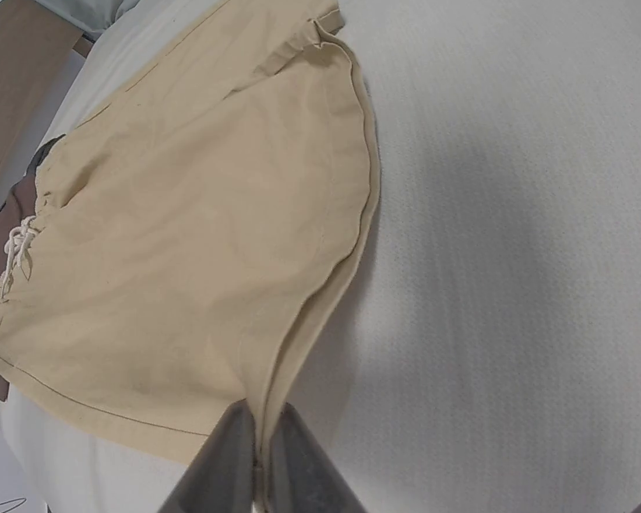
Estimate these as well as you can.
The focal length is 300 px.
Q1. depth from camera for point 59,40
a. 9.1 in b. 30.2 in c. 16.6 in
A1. b

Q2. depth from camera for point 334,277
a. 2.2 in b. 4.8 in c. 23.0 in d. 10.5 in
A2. b

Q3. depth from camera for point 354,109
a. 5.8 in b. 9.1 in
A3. a

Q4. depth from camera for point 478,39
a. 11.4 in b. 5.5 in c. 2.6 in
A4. b

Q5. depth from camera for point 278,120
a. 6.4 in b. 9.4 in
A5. a

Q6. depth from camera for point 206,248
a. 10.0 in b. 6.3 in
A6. b

